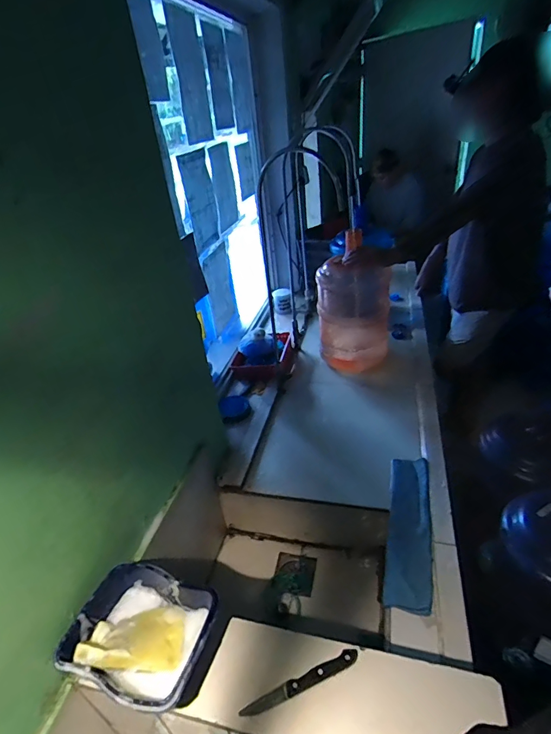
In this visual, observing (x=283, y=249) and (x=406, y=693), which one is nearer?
(x=406, y=693)

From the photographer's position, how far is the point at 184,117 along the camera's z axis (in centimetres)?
119.4

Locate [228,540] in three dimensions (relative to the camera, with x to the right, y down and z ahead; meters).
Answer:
(-0.137, 0.505, 1.168)

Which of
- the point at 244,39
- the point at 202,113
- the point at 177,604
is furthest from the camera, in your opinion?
the point at 244,39

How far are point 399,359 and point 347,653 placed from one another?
3.488ft

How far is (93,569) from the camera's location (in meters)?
0.667

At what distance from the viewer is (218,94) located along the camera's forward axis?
1.407 m

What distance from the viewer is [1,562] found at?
50.7 cm

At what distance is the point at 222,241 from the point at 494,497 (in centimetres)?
116.5

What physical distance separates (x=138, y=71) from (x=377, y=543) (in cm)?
117.9

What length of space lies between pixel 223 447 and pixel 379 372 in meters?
0.645

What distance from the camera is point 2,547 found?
51.1cm

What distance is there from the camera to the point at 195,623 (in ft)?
2.024

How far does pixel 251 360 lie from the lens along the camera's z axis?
161.6 cm

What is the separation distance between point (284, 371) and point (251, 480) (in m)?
0.429

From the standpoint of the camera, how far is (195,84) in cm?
123.7

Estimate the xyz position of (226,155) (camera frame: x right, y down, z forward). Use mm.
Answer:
(-184, -791, 1504)

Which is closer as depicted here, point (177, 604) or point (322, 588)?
point (177, 604)

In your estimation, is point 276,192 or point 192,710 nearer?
point 192,710

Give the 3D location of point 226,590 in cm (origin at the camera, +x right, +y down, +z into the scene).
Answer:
(-12.8, 58.2, 104.3)

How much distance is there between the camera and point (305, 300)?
1.987m

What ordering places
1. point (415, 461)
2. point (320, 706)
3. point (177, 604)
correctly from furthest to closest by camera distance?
1. point (415, 461)
2. point (177, 604)
3. point (320, 706)

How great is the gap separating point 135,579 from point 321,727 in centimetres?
34.9
